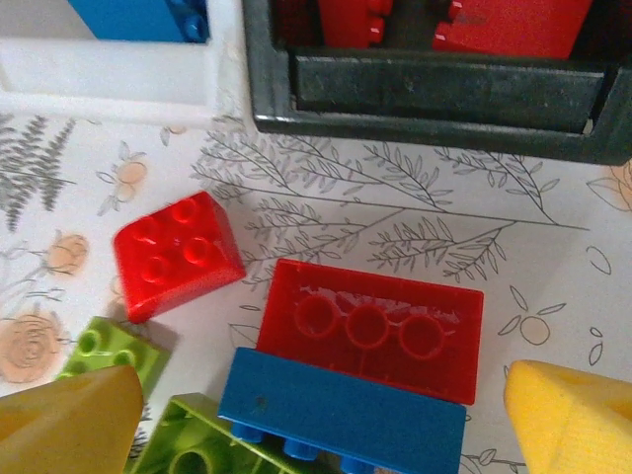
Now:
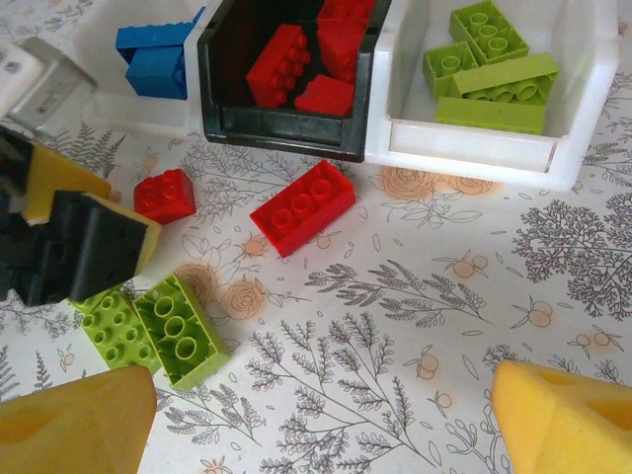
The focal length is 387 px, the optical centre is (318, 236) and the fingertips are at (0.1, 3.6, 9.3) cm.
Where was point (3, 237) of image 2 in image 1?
out of view
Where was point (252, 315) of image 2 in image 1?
out of view
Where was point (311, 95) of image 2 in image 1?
[475, 21]
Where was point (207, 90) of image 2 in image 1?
[261, 20]
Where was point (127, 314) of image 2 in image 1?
out of view
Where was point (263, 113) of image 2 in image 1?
[396, 64]
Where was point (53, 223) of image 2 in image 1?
out of view
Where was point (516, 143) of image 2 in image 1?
out of view
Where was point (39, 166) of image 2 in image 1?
out of view
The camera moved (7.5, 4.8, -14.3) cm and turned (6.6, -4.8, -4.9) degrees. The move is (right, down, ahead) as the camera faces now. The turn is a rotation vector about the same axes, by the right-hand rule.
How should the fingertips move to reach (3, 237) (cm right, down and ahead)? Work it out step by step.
Same point in image 1: out of view, so can't triangulate
Depth by eye ≈ 18.5 cm
Right of the camera ≈ -15.3 cm
Down from the camera ≈ 0.0 cm
From the fingertips = (right, down, depth) - fingertips = (-15.3, 0.0, 18.5) - (0.1, 3.6, 9.3) = (-15.4, -3.6, 9.2) cm
Between the fingers? no
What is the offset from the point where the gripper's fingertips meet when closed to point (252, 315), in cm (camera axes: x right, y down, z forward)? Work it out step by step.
Same point in image 1: out of view, so can't triangulate
Depth by eye ≈ 24.6 cm
Right of the camera = (x - centre x) × depth / focal length = (252 - 318) × 24.6 / 387 = -4.2 cm
Down from the camera = (y - centre y) × depth / focal length = (315 - 236) × 24.6 / 387 = 5.0 cm
From the fingertips = (right, down, depth) - fingertips = (-4.2, 5.0, 24.6) - (0.1, 3.6, 9.3) = (-4.3, 1.4, 15.3) cm
Between the fingers? no
